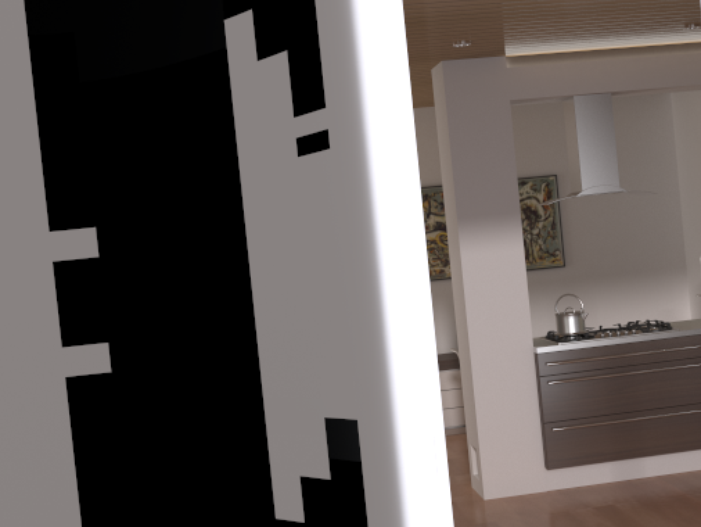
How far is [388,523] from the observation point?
3.98 m

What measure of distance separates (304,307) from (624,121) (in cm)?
723

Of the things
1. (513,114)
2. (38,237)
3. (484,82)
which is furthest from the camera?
(513,114)

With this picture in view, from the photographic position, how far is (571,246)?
1055cm

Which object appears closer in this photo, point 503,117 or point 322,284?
point 322,284

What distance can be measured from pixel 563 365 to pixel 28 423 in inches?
168

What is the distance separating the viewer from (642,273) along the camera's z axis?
1062cm

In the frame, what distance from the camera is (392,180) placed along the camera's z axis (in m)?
3.96

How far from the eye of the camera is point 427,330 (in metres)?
4.01

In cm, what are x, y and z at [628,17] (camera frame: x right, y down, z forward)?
(145, -129, 634)

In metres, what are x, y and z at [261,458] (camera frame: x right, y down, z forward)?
(-0.28, 0.62, 3.94)

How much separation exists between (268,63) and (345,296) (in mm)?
777

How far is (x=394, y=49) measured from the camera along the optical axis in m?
3.98

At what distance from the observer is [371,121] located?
13.0ft

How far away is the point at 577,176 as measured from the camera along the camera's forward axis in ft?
25.3

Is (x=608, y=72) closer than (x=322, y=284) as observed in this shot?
No

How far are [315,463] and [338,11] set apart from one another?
4.74ft

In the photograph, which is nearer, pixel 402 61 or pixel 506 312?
pixel 402 61

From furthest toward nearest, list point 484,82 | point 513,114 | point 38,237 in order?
point 513,114, point 484,82, point 38,237

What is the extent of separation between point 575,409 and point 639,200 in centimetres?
362

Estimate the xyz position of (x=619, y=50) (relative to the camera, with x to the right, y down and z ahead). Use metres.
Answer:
(1.68, -1.33, 7.58)

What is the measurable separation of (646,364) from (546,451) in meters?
0.83

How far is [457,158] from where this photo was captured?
7467 mm
